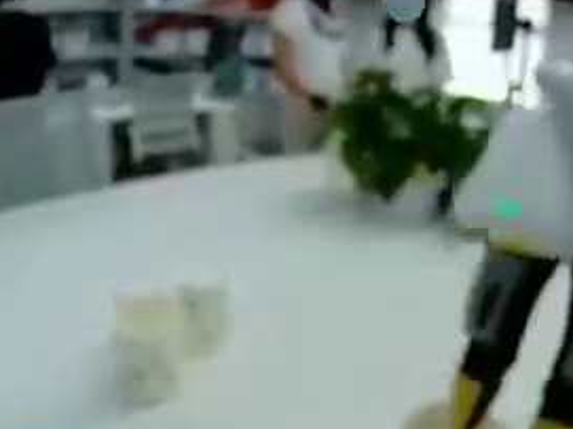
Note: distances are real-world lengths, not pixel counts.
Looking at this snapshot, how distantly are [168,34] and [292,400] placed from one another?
5.629 metres

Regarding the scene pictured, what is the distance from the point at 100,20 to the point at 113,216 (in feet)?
15.761

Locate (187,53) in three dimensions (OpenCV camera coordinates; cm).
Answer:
(-130.2, -207.7, 548.0)

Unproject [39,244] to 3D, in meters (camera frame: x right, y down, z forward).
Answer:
(-0.468, 0.045, 0.758)

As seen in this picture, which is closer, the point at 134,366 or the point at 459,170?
the point at 134,366

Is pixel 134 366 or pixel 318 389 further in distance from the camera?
pixel 318 389

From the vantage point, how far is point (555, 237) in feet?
0.427

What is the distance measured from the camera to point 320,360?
0.475m

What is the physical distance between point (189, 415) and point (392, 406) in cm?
19.6

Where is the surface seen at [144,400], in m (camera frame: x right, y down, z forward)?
(-0.142, 0.177, 0.400)

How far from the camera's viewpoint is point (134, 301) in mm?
429

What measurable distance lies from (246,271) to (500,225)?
0.553 meters

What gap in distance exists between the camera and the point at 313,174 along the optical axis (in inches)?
51.29

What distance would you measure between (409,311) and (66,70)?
5.134m

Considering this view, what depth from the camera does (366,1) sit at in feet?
19.728

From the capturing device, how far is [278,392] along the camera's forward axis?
421 mm

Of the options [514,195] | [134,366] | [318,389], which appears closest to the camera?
[514,195]

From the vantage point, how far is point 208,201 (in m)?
1.017

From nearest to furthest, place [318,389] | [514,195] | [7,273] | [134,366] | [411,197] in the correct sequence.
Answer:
1. [514,195]
2. [134,366]
3. [318,389]
4. [7,273]
5. [411,197]

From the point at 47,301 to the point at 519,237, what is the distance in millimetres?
606

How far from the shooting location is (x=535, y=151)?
141mm

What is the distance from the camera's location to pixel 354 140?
0.880 metres

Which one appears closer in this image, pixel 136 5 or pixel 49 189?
pixel 49 189
